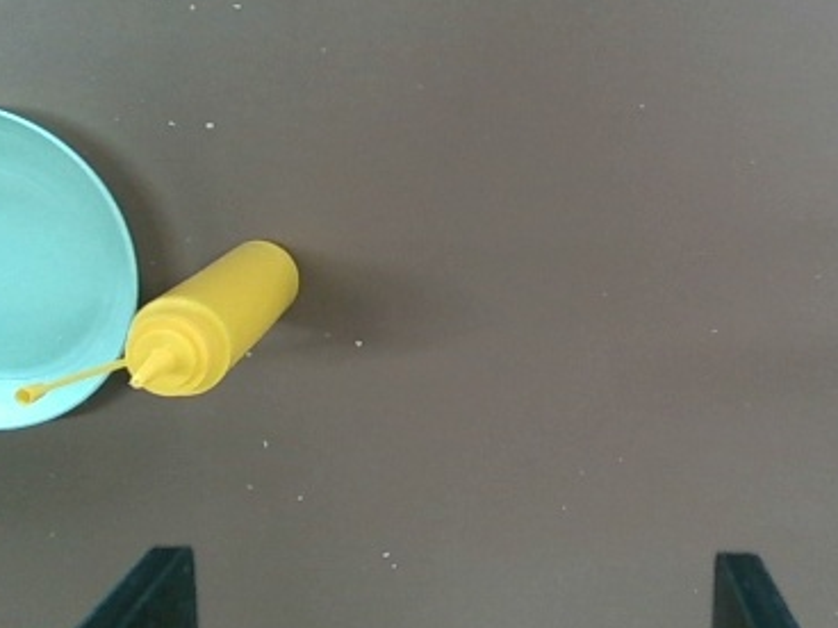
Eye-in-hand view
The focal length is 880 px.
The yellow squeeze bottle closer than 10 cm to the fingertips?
No

